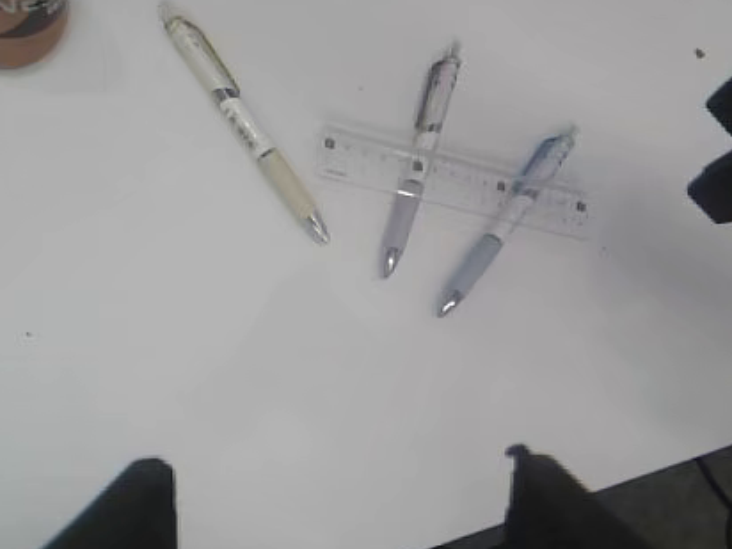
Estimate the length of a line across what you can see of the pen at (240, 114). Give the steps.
Physical size ≈ 15.2 cm
Endpoints: (163, 2), (328, 243)
Size in the image = √((328 - 163)² + (243 - 2)²) = 292 px
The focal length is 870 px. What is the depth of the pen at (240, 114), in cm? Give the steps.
Depth = focal length × physical size / size in the image = 870 × 15.2 / 292 = 45.3 cm
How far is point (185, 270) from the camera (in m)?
0.428
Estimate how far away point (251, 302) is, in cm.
43.5
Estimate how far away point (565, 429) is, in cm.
47.3
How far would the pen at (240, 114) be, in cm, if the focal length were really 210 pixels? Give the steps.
Depth = focal length × physical size / size in the image = 210 × 15.2 / 292 = 10.9 cm
